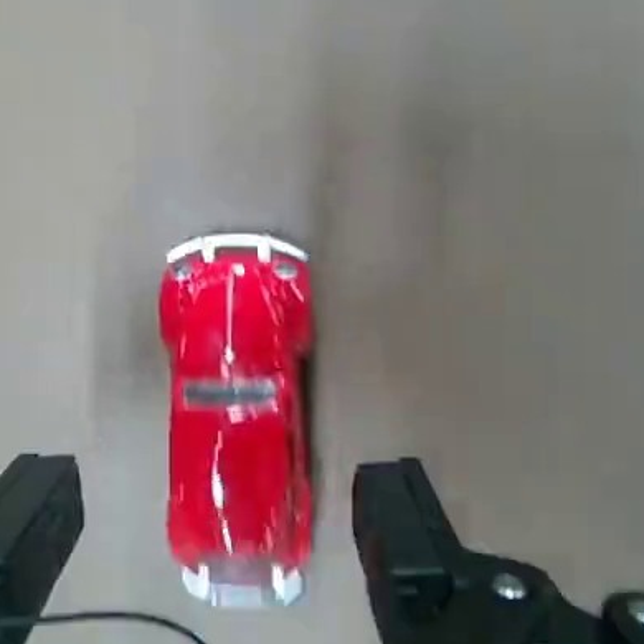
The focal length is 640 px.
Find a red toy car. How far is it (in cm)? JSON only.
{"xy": [236, 420], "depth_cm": 18.3}
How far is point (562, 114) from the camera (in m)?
0.20
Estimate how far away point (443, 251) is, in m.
0.20
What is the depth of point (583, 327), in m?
0.20
